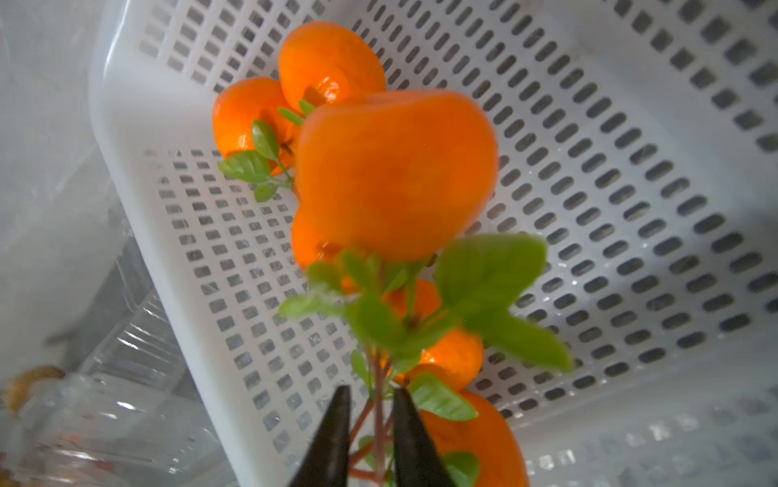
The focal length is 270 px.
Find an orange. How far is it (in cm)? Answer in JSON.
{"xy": [330, 68], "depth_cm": 13.4}
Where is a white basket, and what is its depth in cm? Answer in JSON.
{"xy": [625, 93], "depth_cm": 12.7}
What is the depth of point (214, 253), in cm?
16.1
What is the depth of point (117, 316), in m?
0.41
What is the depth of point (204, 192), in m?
0.17
